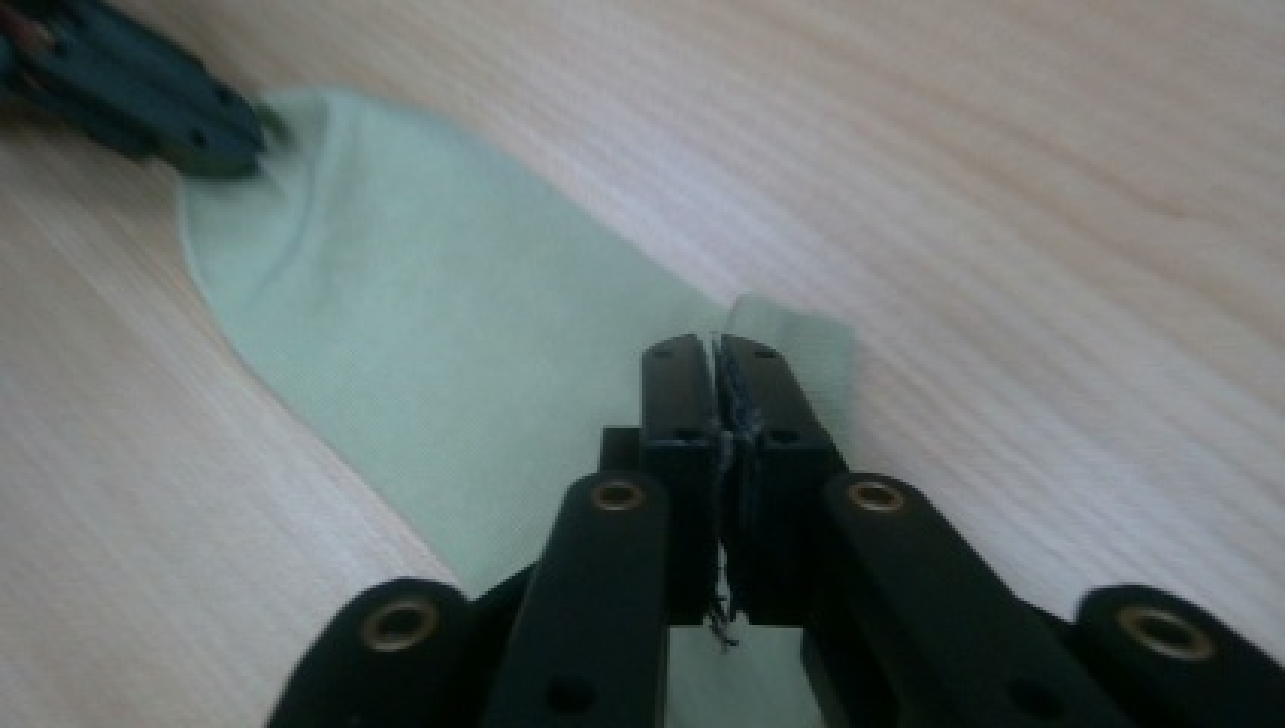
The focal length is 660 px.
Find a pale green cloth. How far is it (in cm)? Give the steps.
Pixel: (443, 313)
Edges: (406, 515), (567, 205)
Apparent size = √((567 - 406)² + (515 - 205)²) = 349 px
Real size ≈ 7.9 cm
Distance = focal length · real size / apparent size = 660 · 7.9 / 349 = 14.9 cm
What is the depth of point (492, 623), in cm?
6.3
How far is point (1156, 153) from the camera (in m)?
0.155
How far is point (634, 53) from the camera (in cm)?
17.4
